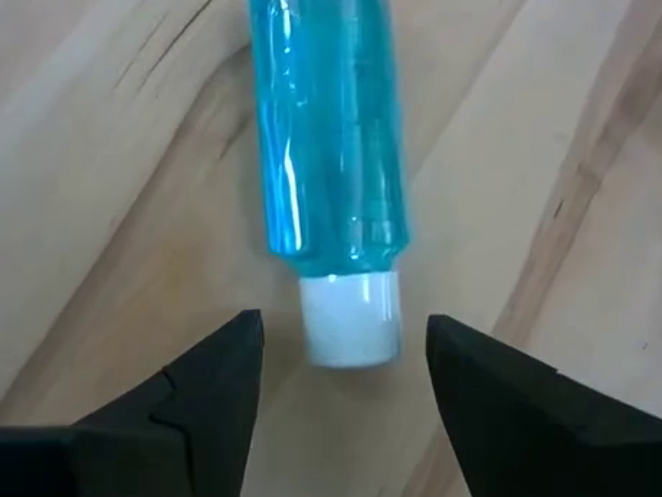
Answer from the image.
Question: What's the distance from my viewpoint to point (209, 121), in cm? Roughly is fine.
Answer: 11 cm.

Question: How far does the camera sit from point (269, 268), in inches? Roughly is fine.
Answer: 4 in.

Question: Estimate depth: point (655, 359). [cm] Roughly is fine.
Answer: 15 cm.

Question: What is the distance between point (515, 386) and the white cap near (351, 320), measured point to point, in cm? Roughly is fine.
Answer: 4 cm.

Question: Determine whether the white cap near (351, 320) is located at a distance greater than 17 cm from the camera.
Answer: No.

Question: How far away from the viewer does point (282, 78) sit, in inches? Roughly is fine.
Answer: 4 in.

